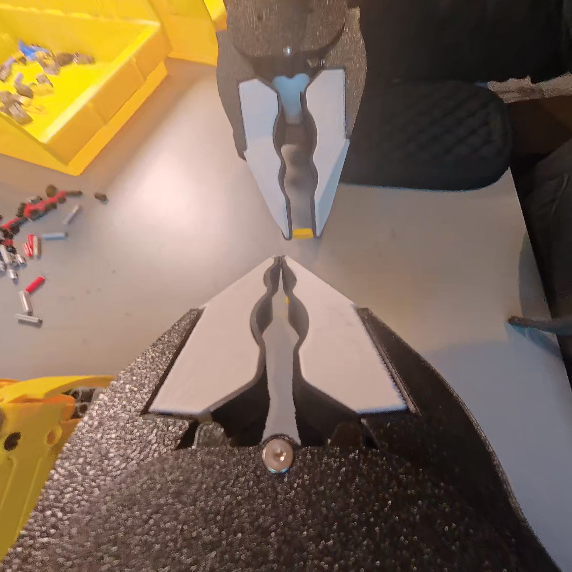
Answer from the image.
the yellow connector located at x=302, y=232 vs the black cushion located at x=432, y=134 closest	the yellow connector
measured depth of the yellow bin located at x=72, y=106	258 mm
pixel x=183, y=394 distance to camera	68 mm
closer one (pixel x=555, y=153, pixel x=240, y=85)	pixel x=240, y=85
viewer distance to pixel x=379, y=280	213 mm
